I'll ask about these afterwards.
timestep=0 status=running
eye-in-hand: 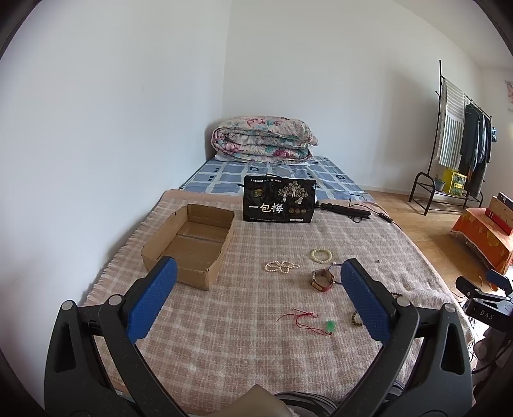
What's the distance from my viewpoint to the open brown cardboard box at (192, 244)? About 504mm
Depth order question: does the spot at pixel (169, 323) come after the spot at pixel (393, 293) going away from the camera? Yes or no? No
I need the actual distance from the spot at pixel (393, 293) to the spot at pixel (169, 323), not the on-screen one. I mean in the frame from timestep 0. About 502mm
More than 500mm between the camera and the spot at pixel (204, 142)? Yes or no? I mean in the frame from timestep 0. Yes
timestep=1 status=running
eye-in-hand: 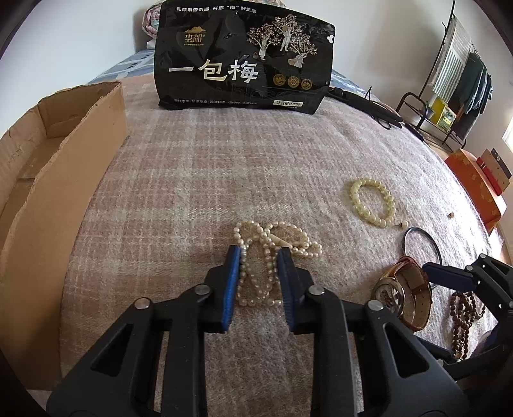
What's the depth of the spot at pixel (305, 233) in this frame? About 135mm
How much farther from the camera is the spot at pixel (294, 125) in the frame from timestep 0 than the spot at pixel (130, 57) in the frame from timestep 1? 726mm
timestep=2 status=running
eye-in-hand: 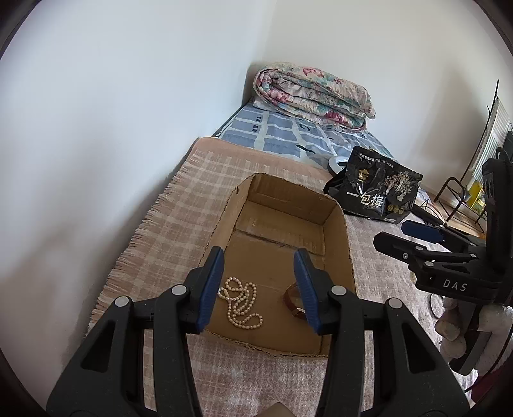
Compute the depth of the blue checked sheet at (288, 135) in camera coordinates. About 762mm
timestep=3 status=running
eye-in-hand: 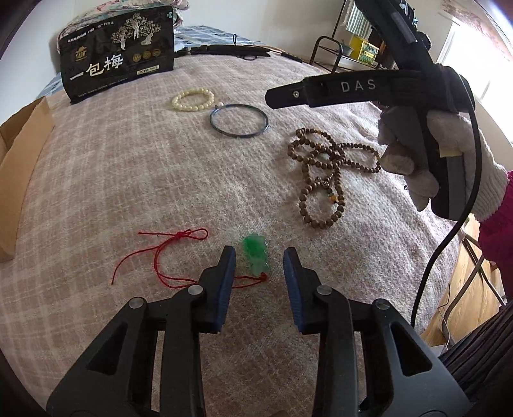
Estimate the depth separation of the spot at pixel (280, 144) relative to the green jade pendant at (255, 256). About 73mm
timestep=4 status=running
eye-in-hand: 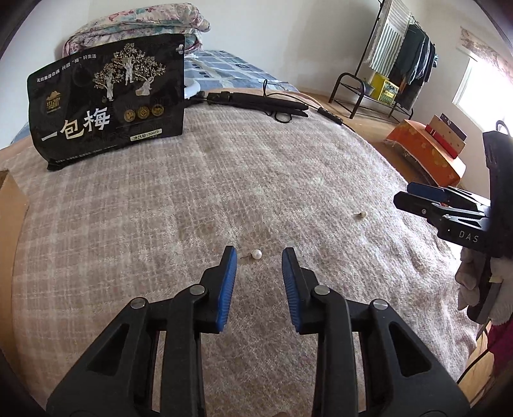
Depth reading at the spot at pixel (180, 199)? About 187mm
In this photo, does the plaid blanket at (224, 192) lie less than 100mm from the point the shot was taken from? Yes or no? No
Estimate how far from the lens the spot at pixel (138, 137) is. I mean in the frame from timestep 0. About 520mm
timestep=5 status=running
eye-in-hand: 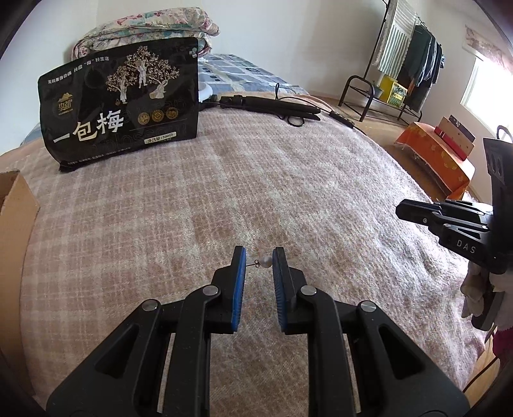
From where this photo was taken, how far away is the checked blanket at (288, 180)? About 237mm
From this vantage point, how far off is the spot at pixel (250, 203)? About 202mm
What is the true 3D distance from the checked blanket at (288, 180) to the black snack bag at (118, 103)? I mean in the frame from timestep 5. About 241mm
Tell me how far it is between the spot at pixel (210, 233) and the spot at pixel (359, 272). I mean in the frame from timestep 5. About 147mm
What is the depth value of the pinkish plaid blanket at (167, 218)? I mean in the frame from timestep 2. About 289mm
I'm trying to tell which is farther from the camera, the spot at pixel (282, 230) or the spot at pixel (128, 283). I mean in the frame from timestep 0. The spot at pixel (282, 230)
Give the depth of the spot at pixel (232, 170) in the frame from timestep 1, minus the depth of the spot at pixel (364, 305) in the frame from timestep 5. 99mm
